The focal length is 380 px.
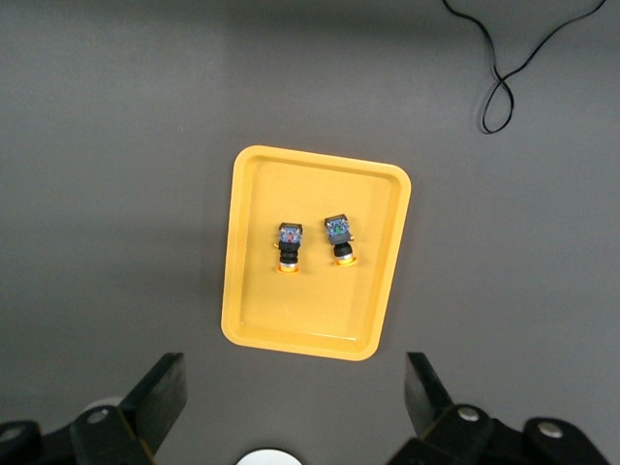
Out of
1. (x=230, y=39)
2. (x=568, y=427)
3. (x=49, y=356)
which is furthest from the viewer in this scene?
(x=49, y=356)

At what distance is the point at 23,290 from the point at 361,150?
629 mm

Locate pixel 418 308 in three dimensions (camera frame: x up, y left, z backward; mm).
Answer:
(-127, -181, -638)

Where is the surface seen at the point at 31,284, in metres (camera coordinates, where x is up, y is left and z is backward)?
(-0.088, 0.490, -0.647)

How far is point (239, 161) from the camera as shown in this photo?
55.1cm

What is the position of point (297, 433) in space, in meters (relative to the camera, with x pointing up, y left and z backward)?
(-0.382, 0.028, -0.713)

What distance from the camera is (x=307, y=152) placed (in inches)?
22.63

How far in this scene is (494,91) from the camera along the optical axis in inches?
21.29

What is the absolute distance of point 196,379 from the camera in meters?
0.688

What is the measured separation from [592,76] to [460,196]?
245 mm

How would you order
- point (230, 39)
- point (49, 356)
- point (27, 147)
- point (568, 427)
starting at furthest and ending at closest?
point (49, 356) → point (27, 147) → point (230, 39) → point (568, 427)

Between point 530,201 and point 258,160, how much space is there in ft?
1.407

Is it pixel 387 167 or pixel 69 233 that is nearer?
pixel 387 167

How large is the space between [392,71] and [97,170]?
481 millimetres

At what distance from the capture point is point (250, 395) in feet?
2.279

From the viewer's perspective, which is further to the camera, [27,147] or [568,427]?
[27,147]

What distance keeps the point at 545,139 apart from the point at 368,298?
36.7 centimetres

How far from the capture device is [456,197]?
58.6 cm

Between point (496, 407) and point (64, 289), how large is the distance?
805mm

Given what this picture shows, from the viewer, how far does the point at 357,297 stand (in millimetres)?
635

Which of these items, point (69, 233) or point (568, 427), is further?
point (69, 233)

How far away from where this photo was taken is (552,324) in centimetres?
63.9

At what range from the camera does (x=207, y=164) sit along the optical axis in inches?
22.97
